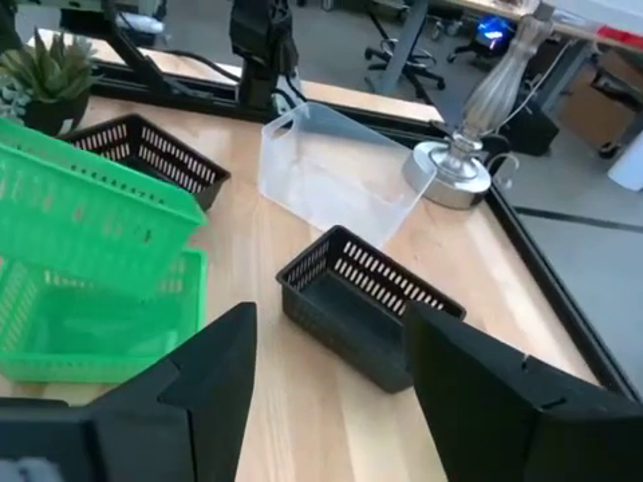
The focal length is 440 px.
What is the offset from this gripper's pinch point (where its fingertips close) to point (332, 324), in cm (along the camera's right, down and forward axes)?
(0.7, 5.2, 26.0)

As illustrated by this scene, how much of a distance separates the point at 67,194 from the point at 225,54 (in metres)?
2.79

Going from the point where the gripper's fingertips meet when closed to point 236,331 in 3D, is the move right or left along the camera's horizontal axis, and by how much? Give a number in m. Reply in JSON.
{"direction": "left", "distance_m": 0.019}

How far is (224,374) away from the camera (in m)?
0.07

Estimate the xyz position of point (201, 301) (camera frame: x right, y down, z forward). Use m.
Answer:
(-0.093, 0.047, 0.330)

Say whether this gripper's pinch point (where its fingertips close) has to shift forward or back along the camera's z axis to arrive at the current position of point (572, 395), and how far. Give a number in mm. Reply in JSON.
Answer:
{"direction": "back", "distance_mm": 46}

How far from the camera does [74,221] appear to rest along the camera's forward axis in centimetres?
20.5

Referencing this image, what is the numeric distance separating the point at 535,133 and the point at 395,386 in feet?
9.52

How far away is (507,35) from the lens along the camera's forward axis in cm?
354.5

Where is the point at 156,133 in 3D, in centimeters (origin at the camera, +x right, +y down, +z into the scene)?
(-19.1, -12.4, 48.5)

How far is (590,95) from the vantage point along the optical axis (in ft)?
10.80

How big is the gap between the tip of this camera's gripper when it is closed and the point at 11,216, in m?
0.17

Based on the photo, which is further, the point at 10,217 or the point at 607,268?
the point at 607,268

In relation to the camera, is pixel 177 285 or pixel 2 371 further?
pixel 177 285

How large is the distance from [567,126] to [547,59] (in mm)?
651

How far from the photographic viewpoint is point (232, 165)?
0.56 m

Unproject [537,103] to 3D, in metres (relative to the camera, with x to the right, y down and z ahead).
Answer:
(1.438, -0.918, 3.008)

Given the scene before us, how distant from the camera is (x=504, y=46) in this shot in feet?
11.78

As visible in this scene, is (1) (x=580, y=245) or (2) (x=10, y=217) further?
(1) (x=580, y=245)

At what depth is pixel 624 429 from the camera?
0.155ft

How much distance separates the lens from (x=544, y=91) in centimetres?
299.2

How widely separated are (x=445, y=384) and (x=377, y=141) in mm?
590

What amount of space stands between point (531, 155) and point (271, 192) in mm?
2835

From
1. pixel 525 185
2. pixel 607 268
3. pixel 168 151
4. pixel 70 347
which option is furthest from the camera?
pixel 525 185

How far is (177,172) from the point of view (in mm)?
488

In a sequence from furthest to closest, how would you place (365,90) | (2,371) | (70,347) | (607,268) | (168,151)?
(365,90) > (607,268) > (168,151) > (70,347) > (2,371)

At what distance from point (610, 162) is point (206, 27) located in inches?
116.53
